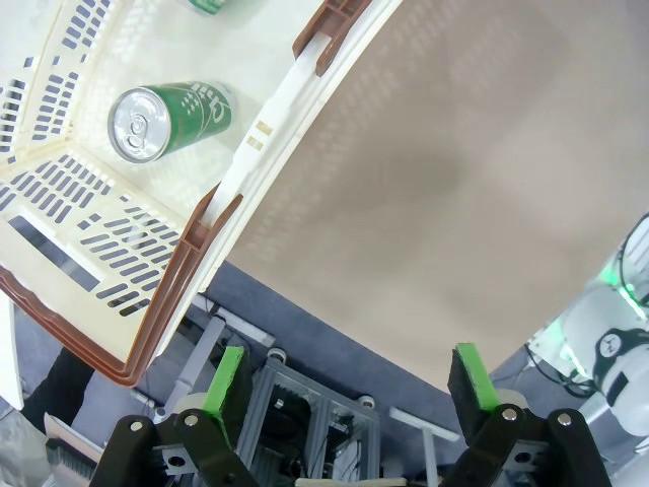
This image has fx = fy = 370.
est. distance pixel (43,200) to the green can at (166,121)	0.176 m
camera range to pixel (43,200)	0.268 m
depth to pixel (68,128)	0.334 m
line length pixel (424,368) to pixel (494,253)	0.175 m
